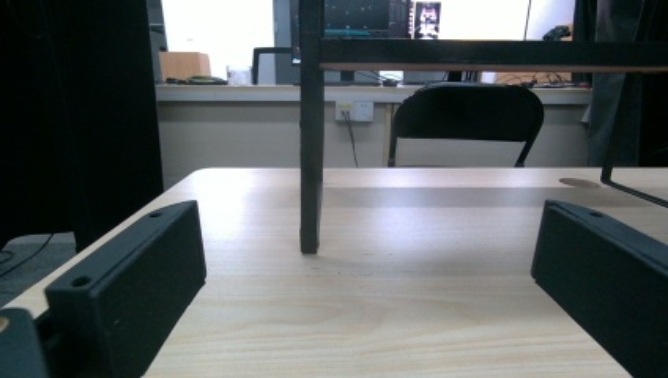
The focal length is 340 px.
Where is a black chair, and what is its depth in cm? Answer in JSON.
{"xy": [468, 120], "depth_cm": 99.6}
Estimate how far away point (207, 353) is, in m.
0.180
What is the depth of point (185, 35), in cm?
396.5
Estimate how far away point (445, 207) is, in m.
0.377
